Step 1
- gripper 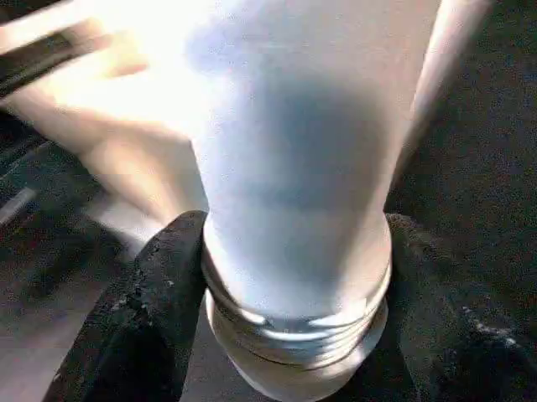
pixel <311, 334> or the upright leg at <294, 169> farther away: pixel <311, 334>
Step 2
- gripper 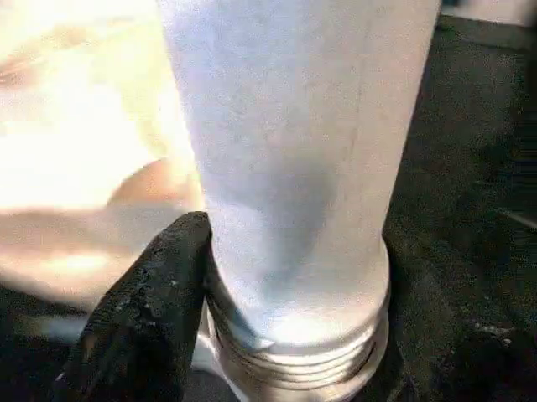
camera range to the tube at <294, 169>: 5.4 cm
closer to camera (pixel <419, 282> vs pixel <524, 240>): pixel <419, 282>
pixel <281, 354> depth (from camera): 7.6 cm
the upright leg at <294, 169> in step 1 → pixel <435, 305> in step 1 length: 4.2 cm
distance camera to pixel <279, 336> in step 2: 7.5 cm
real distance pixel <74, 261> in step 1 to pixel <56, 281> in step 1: 1.2 cm
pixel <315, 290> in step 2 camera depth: 7.0 cm
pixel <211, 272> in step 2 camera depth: 8.2 cm
